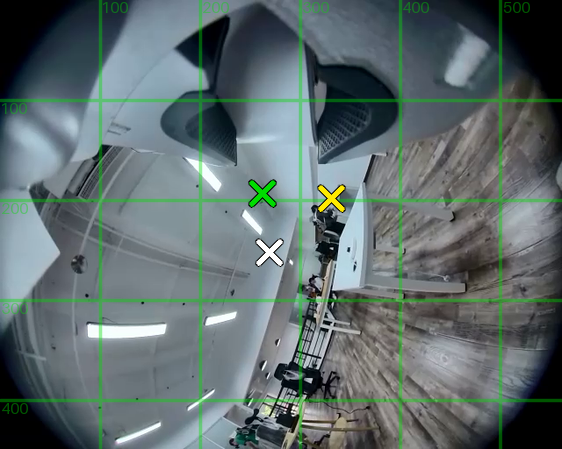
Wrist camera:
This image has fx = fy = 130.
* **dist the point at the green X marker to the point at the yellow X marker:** 2.14 m
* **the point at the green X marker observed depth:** 4.13 m
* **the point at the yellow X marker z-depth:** 3.83 m
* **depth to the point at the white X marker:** 4.74 m
